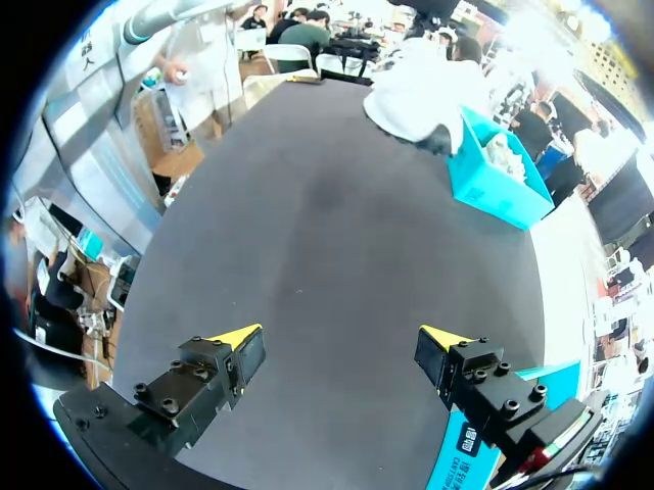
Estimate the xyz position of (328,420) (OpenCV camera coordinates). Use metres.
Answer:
(-0.019, 0.252, 0.248)

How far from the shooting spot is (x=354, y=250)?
1.235 ft

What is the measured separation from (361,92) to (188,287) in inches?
34.33

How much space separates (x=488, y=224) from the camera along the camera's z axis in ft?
1.528

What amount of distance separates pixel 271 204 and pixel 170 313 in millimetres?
283

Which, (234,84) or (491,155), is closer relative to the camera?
(491,155)

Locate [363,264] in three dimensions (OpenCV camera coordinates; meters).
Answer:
(0.037, 0.024, 0.367)

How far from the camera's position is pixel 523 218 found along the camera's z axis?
449mm

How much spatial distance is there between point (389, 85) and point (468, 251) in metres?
0.379

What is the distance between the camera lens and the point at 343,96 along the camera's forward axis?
2.133ft

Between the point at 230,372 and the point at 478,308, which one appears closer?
the point at 230,372

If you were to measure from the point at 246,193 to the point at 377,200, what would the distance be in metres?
0.271

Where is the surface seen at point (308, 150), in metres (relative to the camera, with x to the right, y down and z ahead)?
(-0.081, -0.244, 0.477)

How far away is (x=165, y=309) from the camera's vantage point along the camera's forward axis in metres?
0.273

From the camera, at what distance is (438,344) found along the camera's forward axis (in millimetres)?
86

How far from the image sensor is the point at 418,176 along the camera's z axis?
1.616 ft

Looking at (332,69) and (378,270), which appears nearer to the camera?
(378,270)

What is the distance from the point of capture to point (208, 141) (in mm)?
876

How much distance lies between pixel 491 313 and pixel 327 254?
359 millimetres

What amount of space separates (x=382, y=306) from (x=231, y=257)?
0.269m

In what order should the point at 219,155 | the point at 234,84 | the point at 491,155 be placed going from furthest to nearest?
the point at 234,84, the point at 491,155, the point at 219,155

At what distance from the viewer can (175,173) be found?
1299 millimetres

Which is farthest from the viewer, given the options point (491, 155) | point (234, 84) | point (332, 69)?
point (332, 69)
